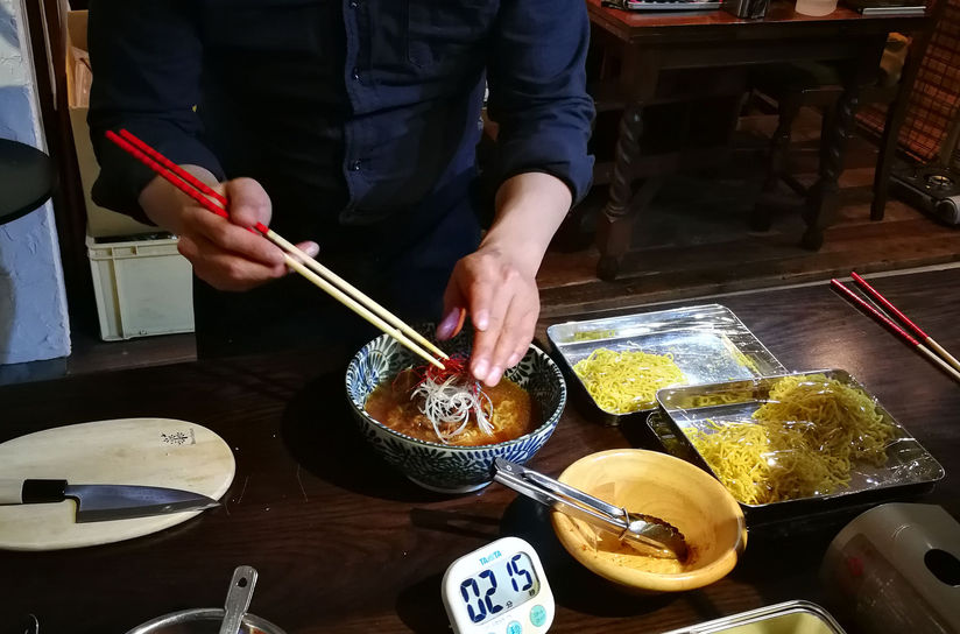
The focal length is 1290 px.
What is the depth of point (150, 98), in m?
1.20
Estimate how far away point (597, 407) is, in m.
1.18
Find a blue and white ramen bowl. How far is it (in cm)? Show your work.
Location: (439, 455)
Endpoints: (353, 408), (556, 424)
Apparent size = sqrt((556 - 353)**2 + (424 - 408)**2) = 204 px
Real size ~ 16.8 cm
Depth = focal length * real size / apparent size = 1290 * 16.8 / 204 = 106.2 cm
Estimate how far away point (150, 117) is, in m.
1.20
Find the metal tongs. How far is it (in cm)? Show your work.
Location: (593, 509)
Endpoints: (495, 467), (686, 549)
Apparent size = sqrt((686 - 495)**2 + (549 - 467)**2) = 208 px
Real size ~ 16.5 cm
Depth = focal length * real size / apparent size = 1290 * 16.5 / 208 = 102.3 cm
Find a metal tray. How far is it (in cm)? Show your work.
Location: (752, 397)
Endpoints: (661, 407), (933, 484)
Apparent size = sqrt((933 - 661)**2 + (484 - 407)**2) = 283 px
Real size ~ 25.4 cm
Depth = focal length * real size / apparent size = 1290 * 25.4 / 283 = 115.8 cm
